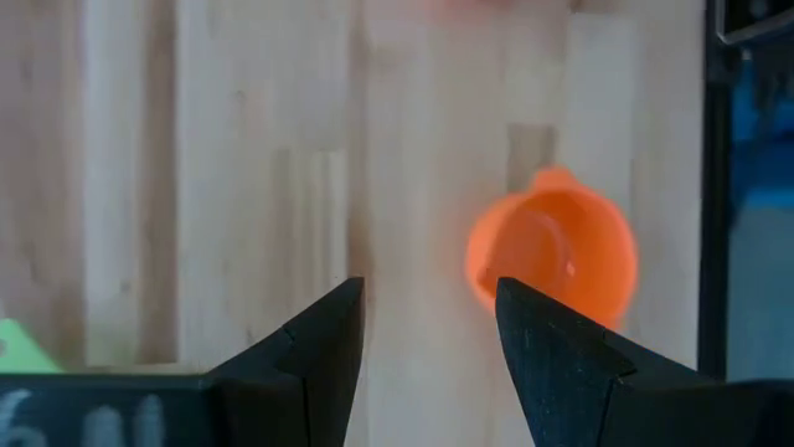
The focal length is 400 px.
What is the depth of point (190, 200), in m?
0.211
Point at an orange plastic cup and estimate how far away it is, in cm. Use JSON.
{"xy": [552, 237], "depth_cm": 24.3}
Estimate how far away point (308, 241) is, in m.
0.221
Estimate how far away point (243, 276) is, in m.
0.216
